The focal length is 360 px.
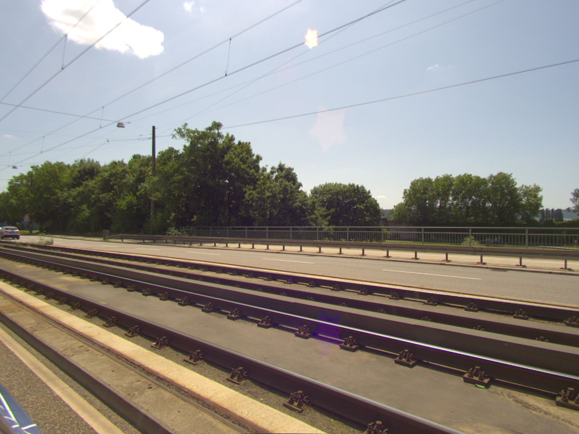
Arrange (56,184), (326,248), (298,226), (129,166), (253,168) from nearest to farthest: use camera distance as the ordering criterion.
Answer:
1. (326,248)
2. (298,226)
3. (253,168)
4. (129,166)
5. (56,184)

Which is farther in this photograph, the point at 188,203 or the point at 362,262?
the point at 188,203

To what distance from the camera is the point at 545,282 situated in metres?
10.2

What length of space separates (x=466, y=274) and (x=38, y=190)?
80.2 metres

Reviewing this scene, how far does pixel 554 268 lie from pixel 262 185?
22101 mm

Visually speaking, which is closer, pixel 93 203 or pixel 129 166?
pixel 129 166

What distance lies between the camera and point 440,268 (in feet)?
44.8

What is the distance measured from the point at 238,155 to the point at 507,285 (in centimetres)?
2877

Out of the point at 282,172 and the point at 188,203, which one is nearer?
the point at 282,172

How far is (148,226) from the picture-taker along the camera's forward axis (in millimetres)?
41249

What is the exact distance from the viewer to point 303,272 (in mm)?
11475

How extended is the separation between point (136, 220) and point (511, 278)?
1637 inches

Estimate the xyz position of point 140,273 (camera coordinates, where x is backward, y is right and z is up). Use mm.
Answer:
(-11003, -4537, -1674)

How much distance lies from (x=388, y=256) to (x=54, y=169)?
3043 inches

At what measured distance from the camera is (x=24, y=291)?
8.19 metres

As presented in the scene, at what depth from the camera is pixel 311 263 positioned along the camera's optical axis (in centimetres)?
1519

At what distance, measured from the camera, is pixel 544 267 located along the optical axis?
13.3 m

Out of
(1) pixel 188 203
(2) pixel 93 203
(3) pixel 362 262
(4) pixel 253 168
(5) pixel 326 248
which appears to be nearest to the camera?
(3) pixel 362 262

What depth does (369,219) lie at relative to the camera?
70101 millimetres

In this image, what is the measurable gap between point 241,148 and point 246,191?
5246mm

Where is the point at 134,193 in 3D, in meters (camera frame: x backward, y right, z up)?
(-44.68, -19.30, 2.82)

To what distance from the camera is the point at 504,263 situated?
14.6 meters

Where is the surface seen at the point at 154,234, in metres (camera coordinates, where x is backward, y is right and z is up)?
(-37.94, -14.21, -1.76)
